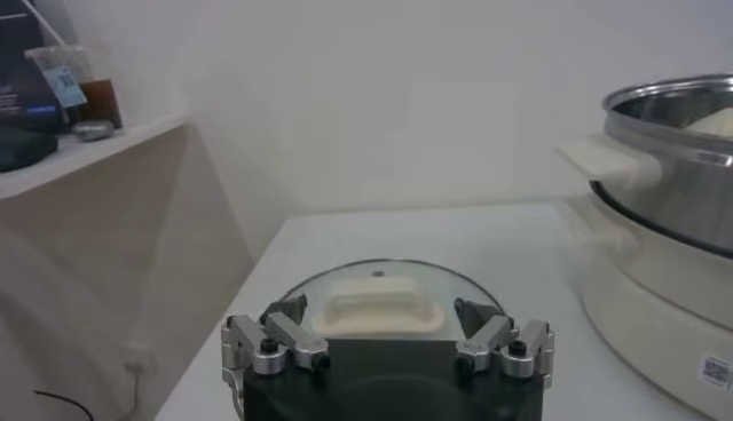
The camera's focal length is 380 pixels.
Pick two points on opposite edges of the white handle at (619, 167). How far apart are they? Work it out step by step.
True size ~ 7.8 cm
Endpoints: (566, 144), (655, 183)
Apparent size = sqrt((655 - 566)**2 + (183 - 144)**2) = 97 px
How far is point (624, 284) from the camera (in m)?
0.312
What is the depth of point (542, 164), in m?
0.622
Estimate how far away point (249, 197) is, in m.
0.727
